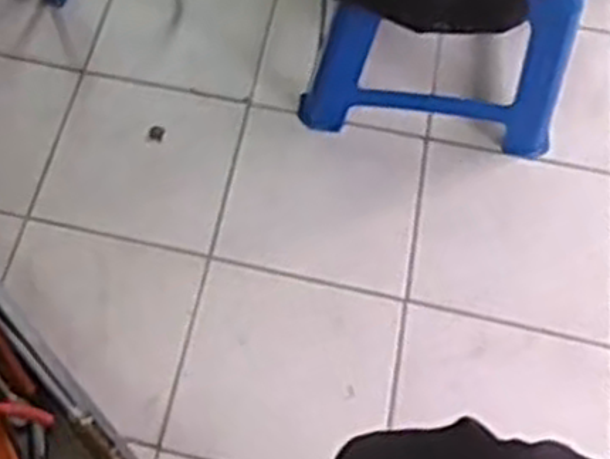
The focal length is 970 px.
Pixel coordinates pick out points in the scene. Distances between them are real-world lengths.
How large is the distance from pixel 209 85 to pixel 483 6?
0.400 metres

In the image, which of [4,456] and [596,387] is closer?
[4,456]

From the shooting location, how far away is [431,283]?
3.421 feet

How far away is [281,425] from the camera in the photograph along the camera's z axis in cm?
95.1

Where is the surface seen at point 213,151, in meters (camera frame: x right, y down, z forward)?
(-0.103, -0.087, 1.088)

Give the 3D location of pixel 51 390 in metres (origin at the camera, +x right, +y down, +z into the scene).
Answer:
(-0.233, 0.147, 0.897)

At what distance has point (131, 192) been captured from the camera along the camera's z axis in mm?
1060

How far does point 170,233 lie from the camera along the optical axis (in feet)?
3.404

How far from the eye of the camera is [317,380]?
38.45 inches

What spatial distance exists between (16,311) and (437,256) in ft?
1.430

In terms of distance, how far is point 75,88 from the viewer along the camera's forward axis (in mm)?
1126

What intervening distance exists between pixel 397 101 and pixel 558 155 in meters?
0.187

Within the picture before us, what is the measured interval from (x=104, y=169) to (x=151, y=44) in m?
0.182

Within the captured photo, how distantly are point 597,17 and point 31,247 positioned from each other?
74.2 cm

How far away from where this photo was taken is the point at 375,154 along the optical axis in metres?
1.112

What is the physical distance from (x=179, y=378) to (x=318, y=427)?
138mm

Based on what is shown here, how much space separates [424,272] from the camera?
1.049m

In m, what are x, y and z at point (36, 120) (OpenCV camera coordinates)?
(-0.312, -0.125, 1.100)

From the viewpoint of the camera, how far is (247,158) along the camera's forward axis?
108.7 centimetres
